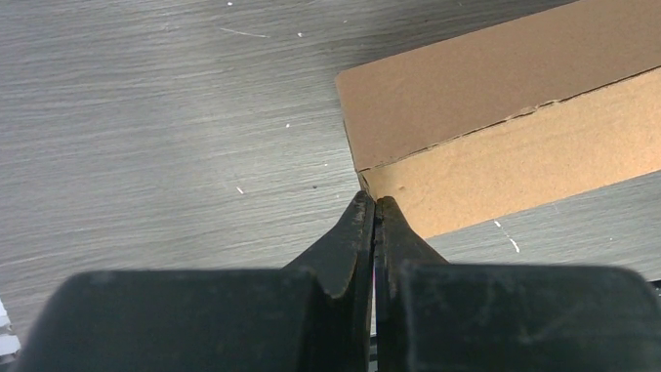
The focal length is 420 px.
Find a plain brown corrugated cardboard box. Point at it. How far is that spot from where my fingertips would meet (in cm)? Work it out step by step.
Where the fingertips would meet: pixel (372, 201), depth ~ 14.9 cm
Plain brown corrugated cardboard box: pixel (625, 84), depth ~ 16.0 cm
Forward = object depth - fingertip depth = 16.0 - 14.9 = 1.1 cm
Right of the fingertips ~ 9.6 cm
Down from the fingertips ~ -4.3 cm
Distance = sqrt(forward**2 + right**2 + down**2) = sqrt(1.1**2 + 9.6**2 + (-4.3)**2) = 10.6 cm
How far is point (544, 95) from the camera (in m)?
0.16
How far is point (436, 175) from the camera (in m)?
0.16
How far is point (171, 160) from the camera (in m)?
0.34
